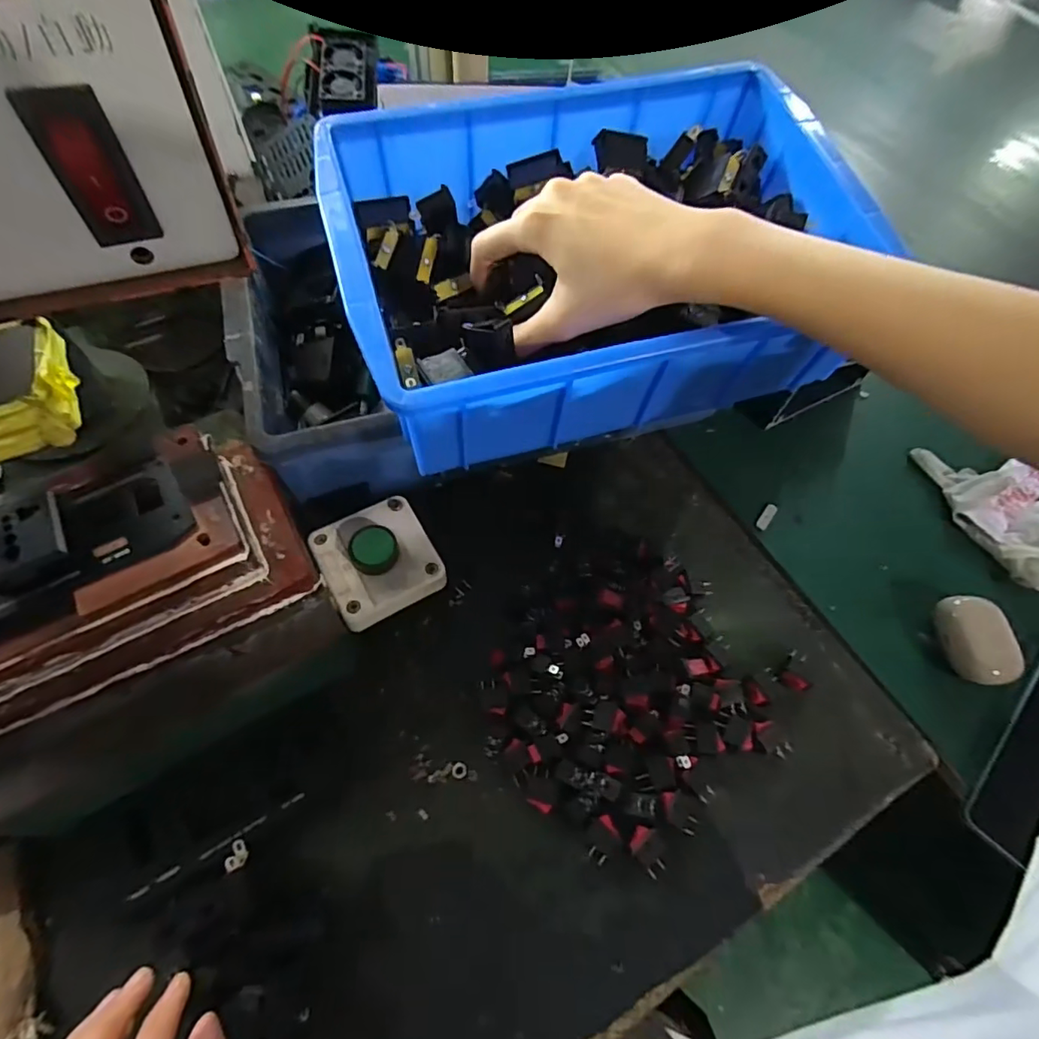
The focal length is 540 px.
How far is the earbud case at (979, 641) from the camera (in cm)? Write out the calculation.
Edge pixels: (937, 640), (1018, 641)
Real size ≈ 5.7 cm
Apparent size = √((1018 - 937)² + (641 - 640)²) = 81 px
Distance from the camera = focal length × real size / apparent size = 540 × 5.7 / 81 = 38.0 cm
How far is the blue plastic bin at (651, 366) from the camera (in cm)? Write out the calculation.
Edge pixels: (345, 313), (875, 200)
Real size ≈ 32.8 cm
Apparent size = √((875 - 345)² + (313 - 200)²) = 542 px
Distance from the camera = focal length × real size / apparent size = 540 × 32.8 / 542 = 32.7 cm
